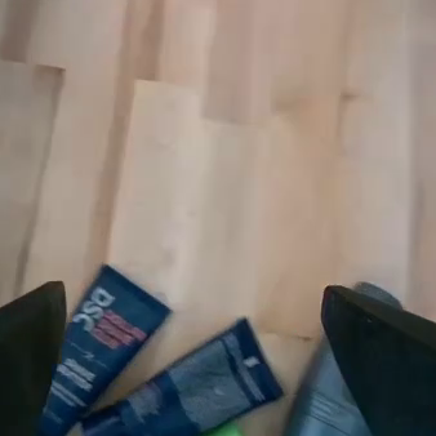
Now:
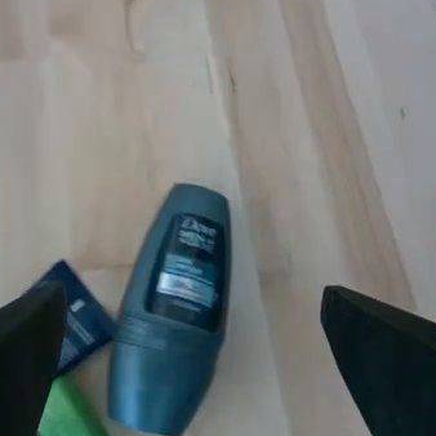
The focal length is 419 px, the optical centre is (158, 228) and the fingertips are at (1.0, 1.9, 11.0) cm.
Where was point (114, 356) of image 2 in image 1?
[295, 423]
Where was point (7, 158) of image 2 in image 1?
[214, 211]
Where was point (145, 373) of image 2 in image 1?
out of view
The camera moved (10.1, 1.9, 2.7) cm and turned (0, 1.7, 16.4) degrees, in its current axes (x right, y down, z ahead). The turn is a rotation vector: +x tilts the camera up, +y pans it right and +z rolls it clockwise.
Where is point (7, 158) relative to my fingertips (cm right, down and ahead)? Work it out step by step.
Match in image 1: (214, 211)
Lens distortion: small
Without the rotation = (214, 211) rotated by (0, -1.7, -16.4) degrees = (195, 198)
Shift in x = 195 - 7 = 188 px
Pixels from centre = 195 - 158 = 37 px
Depth = (focal length · move right - pixels from centre · move ahead) / shift = (419 · 10.1 - 37 · 2.7) / 188 = (4231.9 - 99.9) / 188 = 4132 / 188 = 22.0 cm
Right of the camera = (x - centre x) · depth / focal length = (7 - 158) · 22.0 / 419 = -7.9 cm
Down from the camera = (y - centre y) · depth / focal length = (158 - 228) · 22.0 / 419 = -3.7 cm
Offset = (right, down, depth) - fingertips = (-7.9, -3.7, 22.0) - (1.0, 1.9, 11.0) = (-8.9, -5.6, 11.0) cm
Would the fingertips close on that exact spot? no
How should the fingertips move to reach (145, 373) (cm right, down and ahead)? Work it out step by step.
Match in image 1: out of view, so can't triangulate
Depth by eye ≈ 15.9 cm
Right of the camera = (x - centre x) · depth / focal length = (145 - 158) · 15.9 / 419 = -0.5 cm
Down from the camera = (y - centre y) · depth / focal length = (373 - 228) · 15.9 / 419 = 5.5 cm
Offset = (right, down, depth) - fingertips = (-0.5, 5.5, 15.9) - (1.0, 1.9, 11.0) = (-1.5, 3.6, 4.9) cm
Would the fingertips close on that exact spot? no
